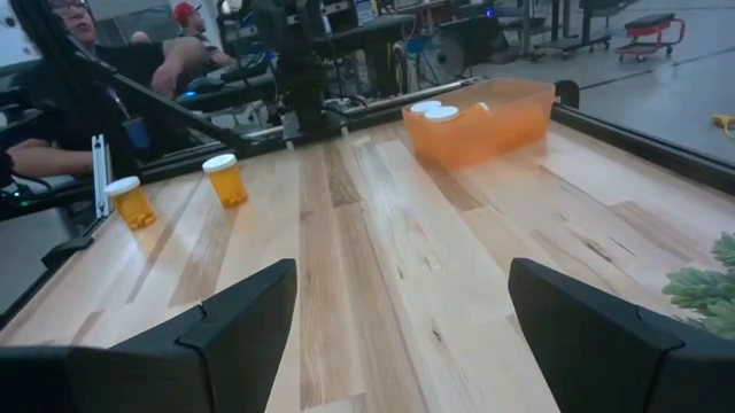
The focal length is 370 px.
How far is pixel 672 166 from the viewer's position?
0.392 metres

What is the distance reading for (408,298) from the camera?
1.011 feet

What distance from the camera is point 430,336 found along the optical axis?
27.0cm

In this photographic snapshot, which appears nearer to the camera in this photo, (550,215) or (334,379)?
(334,379)

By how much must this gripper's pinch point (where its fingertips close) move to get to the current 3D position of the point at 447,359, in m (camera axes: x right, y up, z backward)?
(0.043, -0.085, -0.142)

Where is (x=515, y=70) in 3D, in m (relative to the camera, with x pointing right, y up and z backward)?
(1.715, 1.623, -4.324)

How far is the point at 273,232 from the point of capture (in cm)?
44.9

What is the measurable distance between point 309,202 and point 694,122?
303.5cm

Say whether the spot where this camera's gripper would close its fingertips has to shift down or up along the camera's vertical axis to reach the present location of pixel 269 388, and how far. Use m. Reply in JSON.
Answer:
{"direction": "down", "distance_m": 0.024}

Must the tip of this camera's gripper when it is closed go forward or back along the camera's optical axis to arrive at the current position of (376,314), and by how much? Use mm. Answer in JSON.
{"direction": "forward", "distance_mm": 190}

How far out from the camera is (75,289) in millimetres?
426

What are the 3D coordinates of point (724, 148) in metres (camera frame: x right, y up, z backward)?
(2.019, 0.341, -2.083)

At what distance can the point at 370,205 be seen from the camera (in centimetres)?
45.7

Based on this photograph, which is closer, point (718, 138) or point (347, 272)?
point (347, 272)

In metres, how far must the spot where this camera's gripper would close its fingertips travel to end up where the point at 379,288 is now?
0.224

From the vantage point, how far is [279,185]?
0.572 meters

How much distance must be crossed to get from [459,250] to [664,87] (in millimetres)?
3786

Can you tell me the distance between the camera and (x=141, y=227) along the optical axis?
0.539 m

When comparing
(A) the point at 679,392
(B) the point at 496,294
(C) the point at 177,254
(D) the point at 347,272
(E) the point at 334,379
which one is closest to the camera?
(A) the point at 679,392

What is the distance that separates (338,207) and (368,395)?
26.4cm

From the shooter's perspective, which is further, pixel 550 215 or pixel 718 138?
pixel 718 138

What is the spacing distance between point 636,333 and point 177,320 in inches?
3.15

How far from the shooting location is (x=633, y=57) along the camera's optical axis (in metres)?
3.846

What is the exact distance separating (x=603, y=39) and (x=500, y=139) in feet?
16.062

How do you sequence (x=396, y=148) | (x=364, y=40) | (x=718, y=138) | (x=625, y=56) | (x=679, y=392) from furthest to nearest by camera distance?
(x=625, y=56), (x=718, y=138), (x=364, y=40), (x=396, y=148), (x=679, y=392)

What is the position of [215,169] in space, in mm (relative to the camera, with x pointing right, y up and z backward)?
(-209, 53, -501)

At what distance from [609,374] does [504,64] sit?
5.236 m
